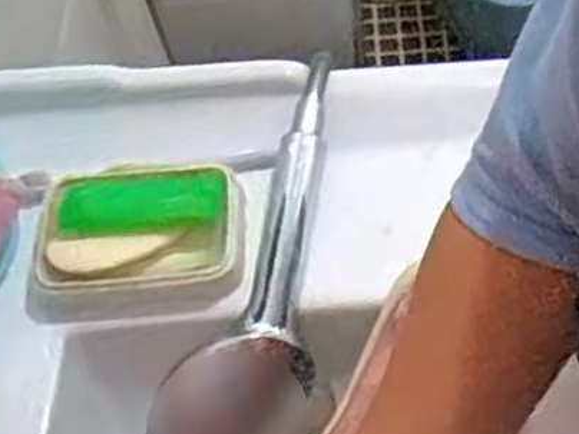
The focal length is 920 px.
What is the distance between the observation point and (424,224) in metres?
0.613

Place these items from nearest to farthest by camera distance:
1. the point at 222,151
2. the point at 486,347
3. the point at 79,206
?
the point at 486,347
the point at 79,206
the point at 222,151

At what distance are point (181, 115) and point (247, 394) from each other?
19.8 centimetres

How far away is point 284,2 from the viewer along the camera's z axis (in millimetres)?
1737

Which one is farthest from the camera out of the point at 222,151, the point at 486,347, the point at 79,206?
the point at 222,151

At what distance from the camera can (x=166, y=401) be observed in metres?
0.565

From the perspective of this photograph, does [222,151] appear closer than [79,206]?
No

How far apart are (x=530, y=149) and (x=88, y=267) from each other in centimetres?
31.9

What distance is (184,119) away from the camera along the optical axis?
652 millimetres

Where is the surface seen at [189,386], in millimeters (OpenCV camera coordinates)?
(-56, 97, 567)

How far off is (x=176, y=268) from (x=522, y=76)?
29.4 cm

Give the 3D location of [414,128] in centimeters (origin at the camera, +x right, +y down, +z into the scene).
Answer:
(8.7, -6.2, 63.1)

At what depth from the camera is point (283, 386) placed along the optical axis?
1.918 ft

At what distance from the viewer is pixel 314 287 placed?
0.592 m

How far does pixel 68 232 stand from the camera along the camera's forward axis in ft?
1.938

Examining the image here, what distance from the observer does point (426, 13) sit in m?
1.754

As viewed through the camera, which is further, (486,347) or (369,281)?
(369,281)

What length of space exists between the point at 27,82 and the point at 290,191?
19.9cm

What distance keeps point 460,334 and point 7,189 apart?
0.755 ft

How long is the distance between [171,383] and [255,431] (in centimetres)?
6.4

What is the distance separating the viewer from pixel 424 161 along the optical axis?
2.050ft

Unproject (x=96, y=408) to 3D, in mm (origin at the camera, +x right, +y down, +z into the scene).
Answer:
(-119, 119, 625)
